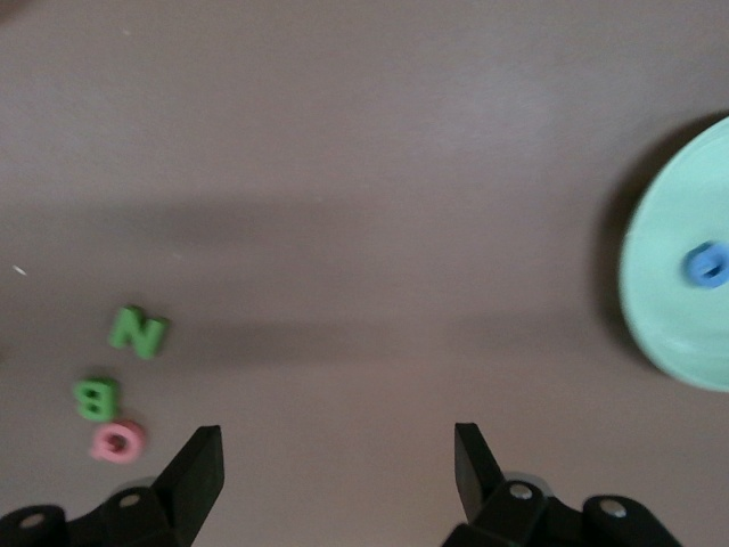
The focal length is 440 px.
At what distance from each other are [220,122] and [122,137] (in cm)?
6.4

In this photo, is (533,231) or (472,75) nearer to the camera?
(472,75)

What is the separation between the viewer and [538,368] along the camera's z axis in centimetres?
33.3

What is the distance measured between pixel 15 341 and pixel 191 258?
5.71 inches

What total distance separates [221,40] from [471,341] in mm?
263

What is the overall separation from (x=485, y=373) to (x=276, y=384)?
0.517 feet

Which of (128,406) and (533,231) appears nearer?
(533,231)

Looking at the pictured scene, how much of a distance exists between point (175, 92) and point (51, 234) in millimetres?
129

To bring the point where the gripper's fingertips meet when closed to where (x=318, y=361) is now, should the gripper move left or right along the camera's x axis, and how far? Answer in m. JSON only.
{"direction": "left", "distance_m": 0.025}

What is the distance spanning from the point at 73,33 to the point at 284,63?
0.424 feet

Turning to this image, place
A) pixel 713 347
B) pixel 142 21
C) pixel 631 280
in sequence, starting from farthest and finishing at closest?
pixel 713 347 > pixel 631 280 > pixel 142 21

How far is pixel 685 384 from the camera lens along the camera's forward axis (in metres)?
0.339

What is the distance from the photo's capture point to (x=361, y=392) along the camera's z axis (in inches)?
13.09

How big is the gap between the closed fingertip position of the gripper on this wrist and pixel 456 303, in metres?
0.176

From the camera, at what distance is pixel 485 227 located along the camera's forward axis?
306mm

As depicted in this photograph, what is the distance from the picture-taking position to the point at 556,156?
297 mm

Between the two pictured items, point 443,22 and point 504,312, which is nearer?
point 443,22

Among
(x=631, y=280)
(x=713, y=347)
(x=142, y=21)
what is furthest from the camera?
(x=713, y=347)

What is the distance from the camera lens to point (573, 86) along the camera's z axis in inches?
11.28

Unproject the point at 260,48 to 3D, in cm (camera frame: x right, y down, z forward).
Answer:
(-6.7, -14.2, 27.5)

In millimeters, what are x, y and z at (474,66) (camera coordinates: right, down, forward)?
(69, -134, 282)

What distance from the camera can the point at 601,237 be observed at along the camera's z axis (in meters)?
0.310

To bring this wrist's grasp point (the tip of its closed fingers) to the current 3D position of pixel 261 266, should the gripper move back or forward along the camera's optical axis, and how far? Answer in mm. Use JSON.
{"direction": "forward", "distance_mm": 143}

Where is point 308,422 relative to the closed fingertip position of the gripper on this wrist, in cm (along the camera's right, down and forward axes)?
(-3.4, 5.3, 17.3)

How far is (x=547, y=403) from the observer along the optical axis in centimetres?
34.0

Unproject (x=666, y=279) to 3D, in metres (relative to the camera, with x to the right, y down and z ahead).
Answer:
(0.214, 0.003, 0.312)

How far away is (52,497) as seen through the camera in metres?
0.346
